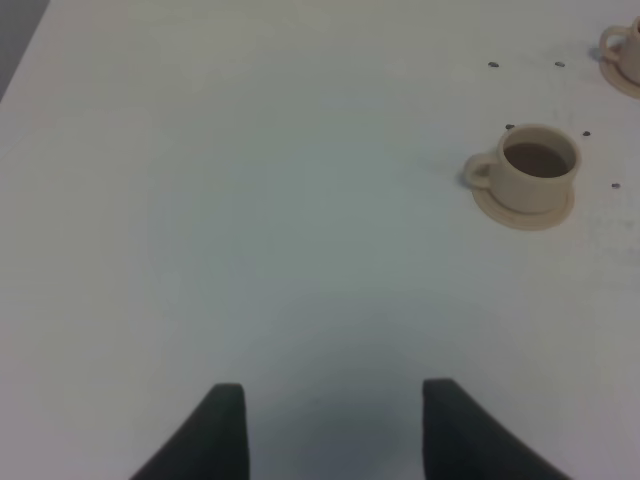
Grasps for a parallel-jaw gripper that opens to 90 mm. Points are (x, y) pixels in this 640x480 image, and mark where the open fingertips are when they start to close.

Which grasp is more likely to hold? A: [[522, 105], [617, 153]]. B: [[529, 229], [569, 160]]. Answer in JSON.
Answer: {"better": "B", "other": "misses"}

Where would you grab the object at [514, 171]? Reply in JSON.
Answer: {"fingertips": [[457, 160], [570, 216]]}

